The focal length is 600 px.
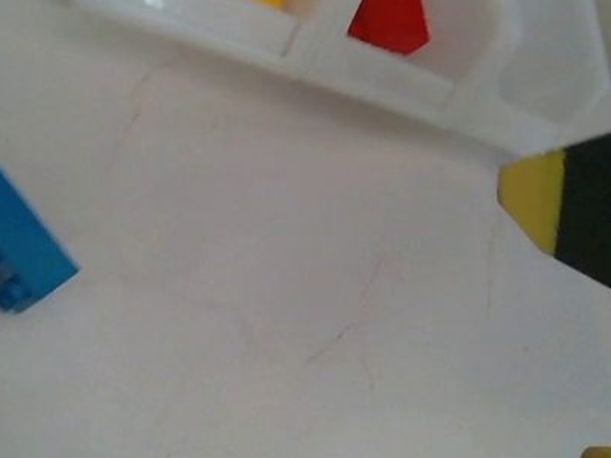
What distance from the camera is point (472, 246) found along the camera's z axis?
16.54 inches

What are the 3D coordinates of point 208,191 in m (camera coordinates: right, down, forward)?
(-0.048, -0.018, 0.294)

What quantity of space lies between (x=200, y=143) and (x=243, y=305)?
0.08 m

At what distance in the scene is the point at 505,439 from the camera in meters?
0.39

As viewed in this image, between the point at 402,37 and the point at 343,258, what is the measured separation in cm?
13.3

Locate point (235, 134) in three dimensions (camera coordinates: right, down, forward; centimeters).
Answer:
(-3.7, -5.0, 31.5)

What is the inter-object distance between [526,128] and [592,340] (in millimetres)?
189

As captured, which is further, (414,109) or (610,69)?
(610,69)

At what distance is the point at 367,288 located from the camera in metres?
0.34

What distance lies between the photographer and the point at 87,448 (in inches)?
8.85

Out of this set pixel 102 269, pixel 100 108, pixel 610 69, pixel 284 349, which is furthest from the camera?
pixel 610 69

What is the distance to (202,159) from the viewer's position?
0.30 meters

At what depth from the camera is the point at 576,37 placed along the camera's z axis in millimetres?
450

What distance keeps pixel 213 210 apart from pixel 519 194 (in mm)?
145

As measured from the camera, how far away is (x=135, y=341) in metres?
0.25

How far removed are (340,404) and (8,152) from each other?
200 mm

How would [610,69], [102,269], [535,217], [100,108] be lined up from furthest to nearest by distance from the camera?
[610,69]
[100,108]
[102,269]
[535,217]

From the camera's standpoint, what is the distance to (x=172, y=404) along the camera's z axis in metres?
0.25

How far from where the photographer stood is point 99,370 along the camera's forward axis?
0.24 m

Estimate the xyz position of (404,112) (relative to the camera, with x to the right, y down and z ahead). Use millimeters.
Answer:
(58, -69, 365)

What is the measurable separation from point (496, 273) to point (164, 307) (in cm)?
25.9

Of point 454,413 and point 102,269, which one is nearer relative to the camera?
point 102,269

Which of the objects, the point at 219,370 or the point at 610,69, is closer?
the point at 219,370
